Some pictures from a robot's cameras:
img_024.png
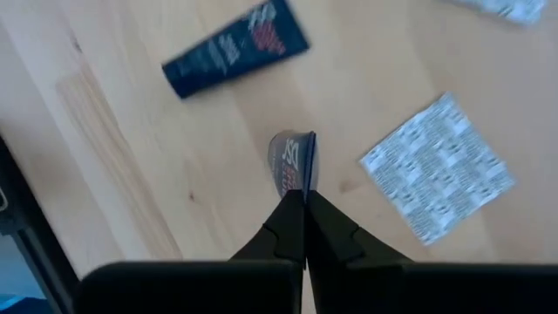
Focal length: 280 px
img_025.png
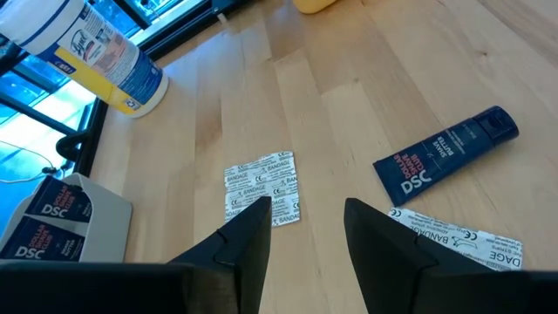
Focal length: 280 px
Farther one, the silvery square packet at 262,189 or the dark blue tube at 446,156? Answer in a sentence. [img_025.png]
Of the two, the silvery square packet at 262,189 and the dark blue tube at 446,156, the farther is the silvery square packet.
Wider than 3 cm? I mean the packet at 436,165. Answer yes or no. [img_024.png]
Yes
